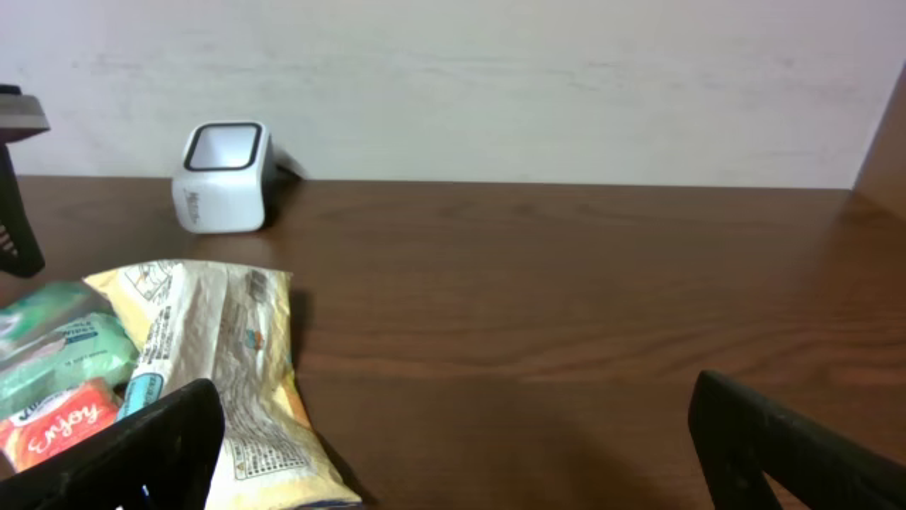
is the orange-red packet more right than the gripper fingers
True or false?
false
How far must I push the gripper forward so the fingertips line up with the orange-red packet? Reply in plain English.
That'd be 10.4 cm.
